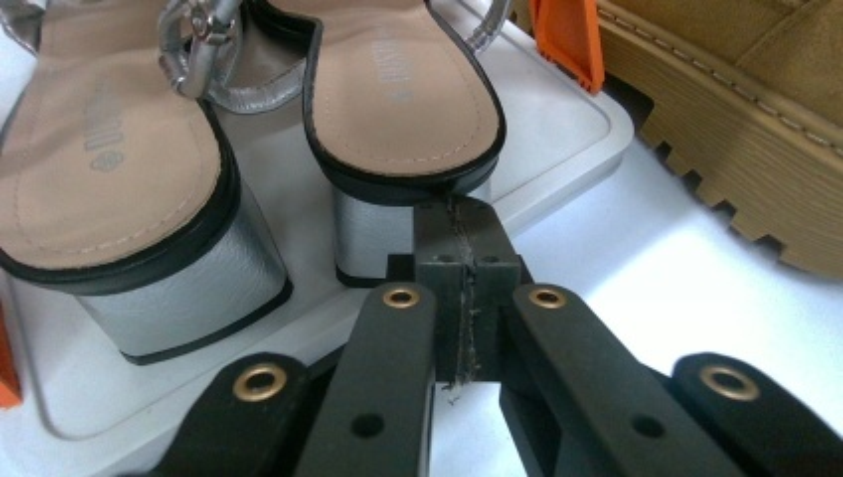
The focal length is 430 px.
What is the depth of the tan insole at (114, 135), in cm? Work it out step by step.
Physical size ≈ 5.2 cm
Opposite edges: (8, 135), (213, 135)
Apparent size = 213 − 8 = 205 px
Depth = focal length × physical size ÷ apparent size = 430 × 5.2 ÷ 205 = 10.9 cm
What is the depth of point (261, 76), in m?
0.199
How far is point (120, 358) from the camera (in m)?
0.125
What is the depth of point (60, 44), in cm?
17.3
